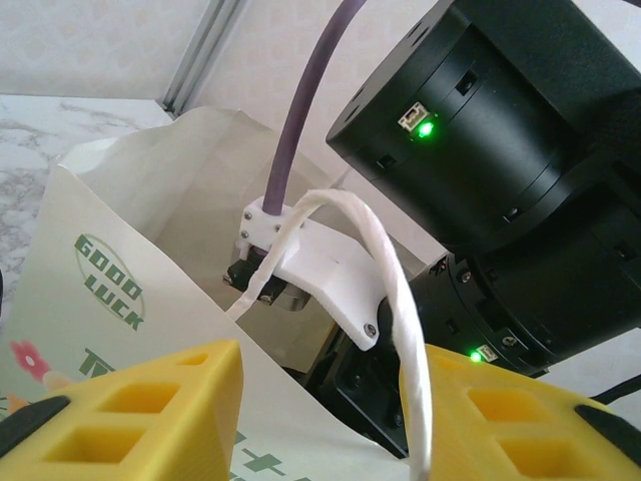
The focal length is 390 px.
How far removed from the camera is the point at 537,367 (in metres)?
0.139

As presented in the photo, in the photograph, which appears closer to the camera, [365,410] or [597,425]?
[597,425]

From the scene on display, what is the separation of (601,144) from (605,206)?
0.022 meters

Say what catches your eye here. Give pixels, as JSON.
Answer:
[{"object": "white cord handle", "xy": [386, 271]}]

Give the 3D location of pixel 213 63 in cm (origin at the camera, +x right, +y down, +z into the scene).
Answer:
(-18.6, -30.9, 68.7)

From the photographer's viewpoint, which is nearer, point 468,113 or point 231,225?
point 468,113

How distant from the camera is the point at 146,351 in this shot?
143 millimetres

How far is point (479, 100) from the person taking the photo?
101 mm

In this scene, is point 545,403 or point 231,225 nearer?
point 545,403

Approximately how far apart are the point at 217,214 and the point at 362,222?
186 millimetres

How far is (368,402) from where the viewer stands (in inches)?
5.80

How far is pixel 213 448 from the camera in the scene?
73 mm

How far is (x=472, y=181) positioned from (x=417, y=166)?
1.6 cm

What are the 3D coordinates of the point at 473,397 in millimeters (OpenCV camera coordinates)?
(27, 28, 69)

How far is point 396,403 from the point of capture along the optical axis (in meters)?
0.156

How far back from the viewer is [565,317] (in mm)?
126

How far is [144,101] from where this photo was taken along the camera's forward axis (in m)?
0.649

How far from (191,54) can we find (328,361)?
0.664 m
